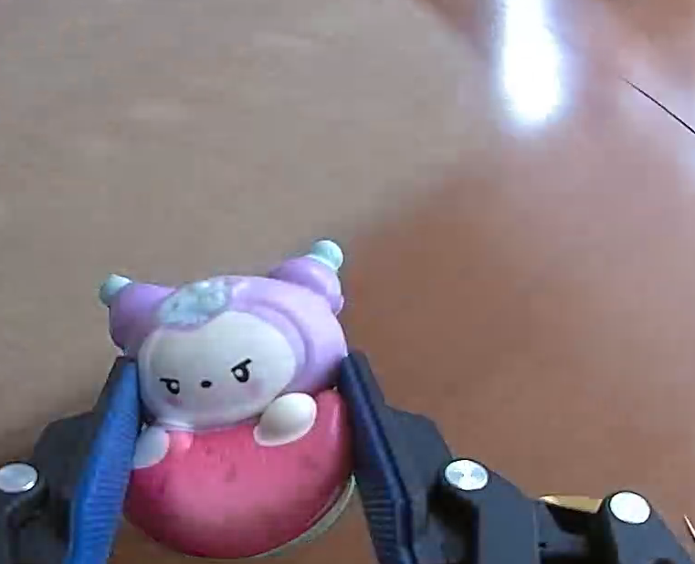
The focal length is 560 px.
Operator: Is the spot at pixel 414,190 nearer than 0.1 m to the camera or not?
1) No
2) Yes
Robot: 1) No
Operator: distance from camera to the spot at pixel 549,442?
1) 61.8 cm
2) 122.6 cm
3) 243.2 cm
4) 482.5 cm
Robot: 1) 61.8 cm
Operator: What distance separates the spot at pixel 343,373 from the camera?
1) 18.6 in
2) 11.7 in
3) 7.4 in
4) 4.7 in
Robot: 4) 4.7 in
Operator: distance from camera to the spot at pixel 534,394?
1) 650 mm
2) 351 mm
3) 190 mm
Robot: 1) 650 mm
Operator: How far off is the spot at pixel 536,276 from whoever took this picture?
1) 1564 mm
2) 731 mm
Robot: 2) 731 mm
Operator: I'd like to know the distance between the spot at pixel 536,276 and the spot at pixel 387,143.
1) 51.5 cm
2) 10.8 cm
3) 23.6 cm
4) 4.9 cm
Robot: 1) 51.5 cm
